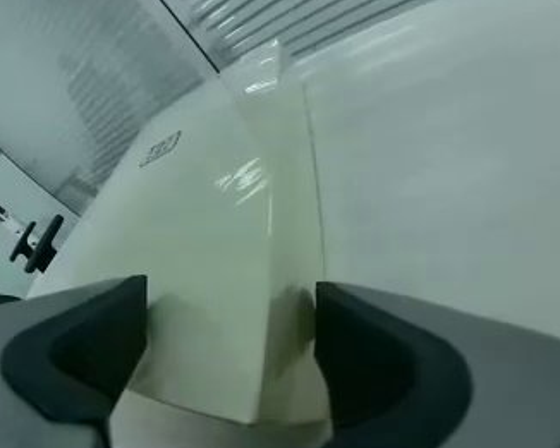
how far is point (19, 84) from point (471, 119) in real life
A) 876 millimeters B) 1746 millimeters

A)

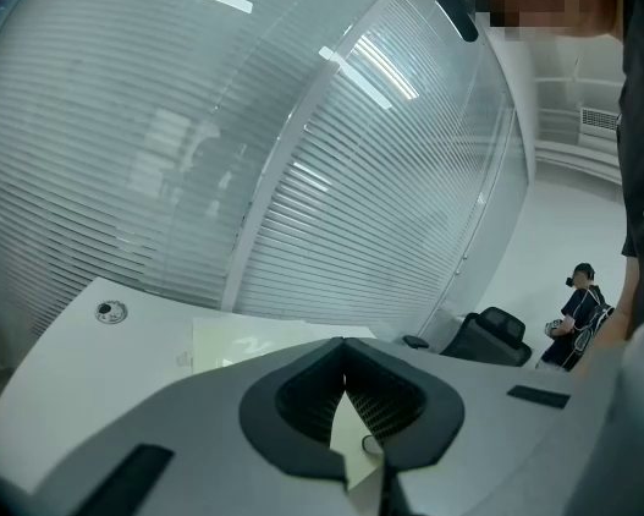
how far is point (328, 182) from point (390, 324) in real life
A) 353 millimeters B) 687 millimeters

B)

